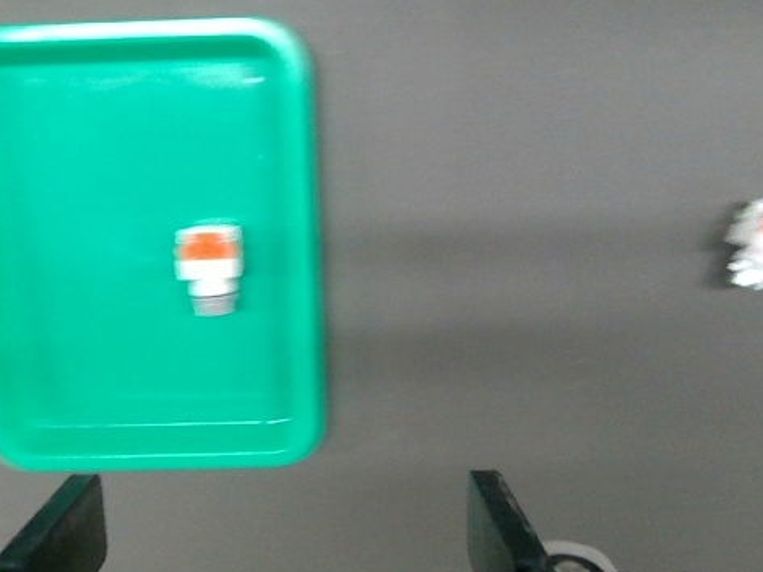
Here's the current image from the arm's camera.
From the fingertips, the distance to the green tray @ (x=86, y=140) comes to 14.6 in.
